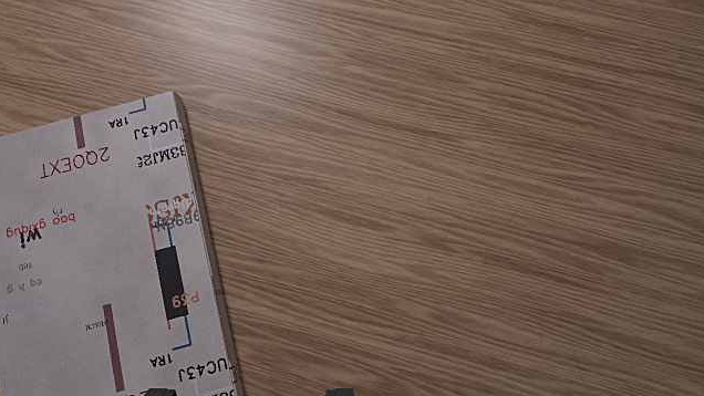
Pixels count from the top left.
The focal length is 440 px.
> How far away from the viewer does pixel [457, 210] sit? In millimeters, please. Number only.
276
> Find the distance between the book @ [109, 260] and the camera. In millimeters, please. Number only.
265
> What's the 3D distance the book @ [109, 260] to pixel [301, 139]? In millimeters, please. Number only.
138
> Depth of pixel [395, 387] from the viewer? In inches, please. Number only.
10.2
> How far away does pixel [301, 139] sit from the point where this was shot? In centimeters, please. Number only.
28.8
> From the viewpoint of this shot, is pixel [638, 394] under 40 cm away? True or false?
True
